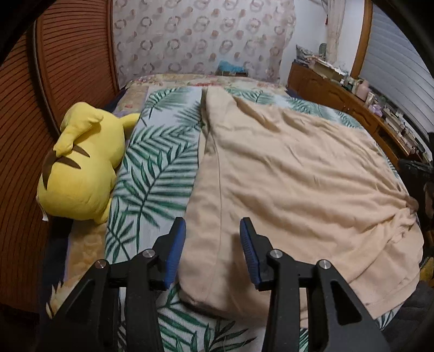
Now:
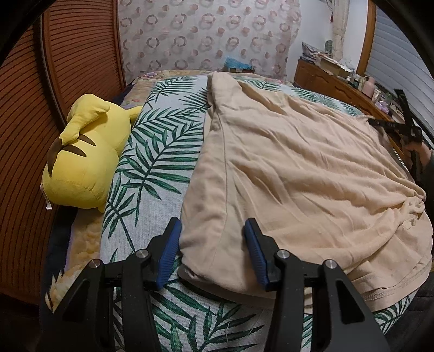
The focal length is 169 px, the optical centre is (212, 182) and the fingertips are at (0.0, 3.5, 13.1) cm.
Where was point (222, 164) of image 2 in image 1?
[217, 193]
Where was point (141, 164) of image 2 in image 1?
[138, 189]
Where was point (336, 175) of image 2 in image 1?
[327, 196]
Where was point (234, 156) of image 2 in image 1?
[229, 184]
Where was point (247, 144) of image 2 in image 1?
[241, 170]
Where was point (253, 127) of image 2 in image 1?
[247, 151]
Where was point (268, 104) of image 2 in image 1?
[262, 120]
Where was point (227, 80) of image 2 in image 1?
[222, 95]
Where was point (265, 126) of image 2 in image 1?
[259, 150]
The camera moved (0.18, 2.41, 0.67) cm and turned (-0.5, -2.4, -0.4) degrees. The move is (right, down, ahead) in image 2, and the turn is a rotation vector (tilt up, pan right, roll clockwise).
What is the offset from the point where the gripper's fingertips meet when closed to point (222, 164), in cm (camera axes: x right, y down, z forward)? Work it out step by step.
In image 1: (217, 193)
Lens distortion: small
With the camera's turn undone = (217, 193) rotated by (0.5, 2.4, 0.4) degrees = (224, 192)
Parallax in y = 192 - 164 = 28 px
Pixels from centre = 192 - 182 = 10 px
Depth = (focal length * move down - pixels from centre * move ahead) / parallax = (169 * 2.41 - 10 * 0.67) / 28 = (407.29 - 6.7) / 28 = 400.59 / 28 = 14.3 cm
Right of the camera = (x - centre x) * depth / focal length = (222 - 212) * 14.3 / 169 = 0.8 cm
Down from the camera = (y - centre y) * depth / focal length = (164 - 182) * 14.3 / 169 = -1.5 cm
Offset = (right, down, depth) - fingertips = (0.8, -1.5, 14.3) - (0.0, 3.5, 13.1) = (0.8, -5.0, 1.2) cm
If I closed now, would that point be between the fingertips? no
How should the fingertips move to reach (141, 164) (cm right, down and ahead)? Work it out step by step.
In image 1: (138, 189)
Lens distortion: too large to triangulate
Depth ≈ 15.8 cm
Right of the camera ≈ -7.2 cm
Down from the camera ≈ -1.8 cm
Offset = (right, down, depth) - fingertips = (-7.2, -1.8, 15.8) - (0.0, 3.5, 13.1) = (-7.2, -5.3, 2.7) cm
If I closed now, would that point be between the fingertips? no
